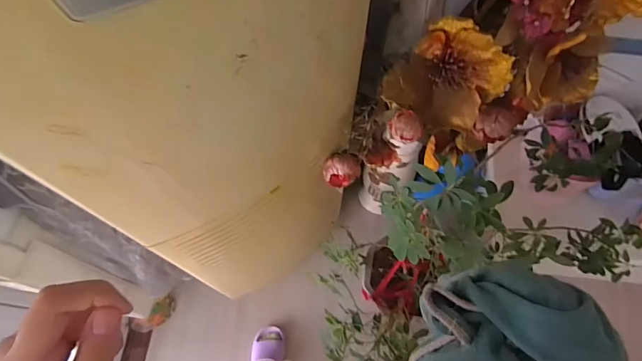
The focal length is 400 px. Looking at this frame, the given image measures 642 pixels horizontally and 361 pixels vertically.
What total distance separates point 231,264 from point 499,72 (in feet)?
3.012

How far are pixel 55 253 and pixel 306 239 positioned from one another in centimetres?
65.3

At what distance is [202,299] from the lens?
1351 mm

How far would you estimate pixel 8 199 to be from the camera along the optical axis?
0.692 meters

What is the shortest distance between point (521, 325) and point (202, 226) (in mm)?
614

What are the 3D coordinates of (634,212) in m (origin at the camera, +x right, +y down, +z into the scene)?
(0.865, 0.090, 1.052)

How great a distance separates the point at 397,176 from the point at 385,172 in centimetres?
4.7

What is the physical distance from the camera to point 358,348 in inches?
46.52

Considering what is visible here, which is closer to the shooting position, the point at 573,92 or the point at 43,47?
the point at 43,47

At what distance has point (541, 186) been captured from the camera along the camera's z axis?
881 millimetres

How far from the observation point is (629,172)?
999mm

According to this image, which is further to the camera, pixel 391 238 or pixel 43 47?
pixel 391 238

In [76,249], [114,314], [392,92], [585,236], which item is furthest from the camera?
[585,236]

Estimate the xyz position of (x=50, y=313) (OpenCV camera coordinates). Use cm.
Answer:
(-14.0, 7.0, 20.9)

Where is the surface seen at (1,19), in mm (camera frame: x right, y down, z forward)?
(-323, -162, 426)

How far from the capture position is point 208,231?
0.775m

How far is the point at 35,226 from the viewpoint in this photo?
785 mm

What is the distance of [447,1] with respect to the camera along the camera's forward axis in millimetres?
838

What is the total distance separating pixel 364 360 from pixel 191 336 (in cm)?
59.2

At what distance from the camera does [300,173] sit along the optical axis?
0.856m

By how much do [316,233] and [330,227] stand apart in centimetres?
4.9

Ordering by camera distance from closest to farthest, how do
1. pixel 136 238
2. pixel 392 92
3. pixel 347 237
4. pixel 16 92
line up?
1. pixel 16 92
2. pixel 136 238
3. pixel 392 92
4. pixel 347 237

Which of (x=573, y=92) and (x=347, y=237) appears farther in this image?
(x=347, y=237)
